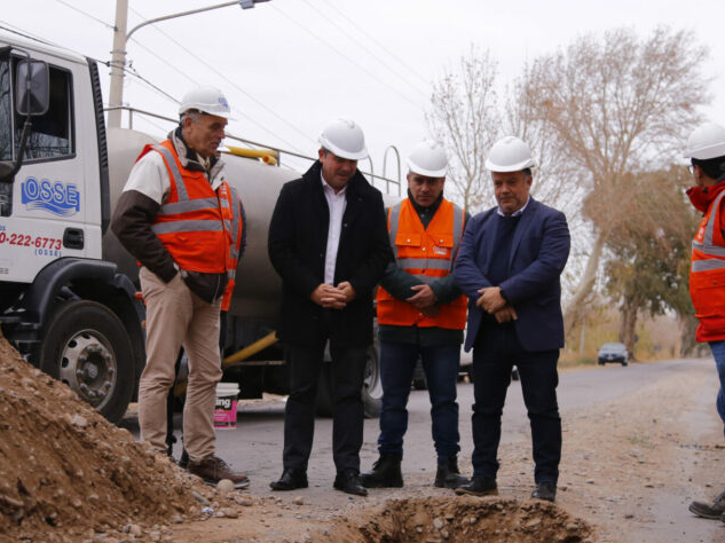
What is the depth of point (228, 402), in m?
6.42
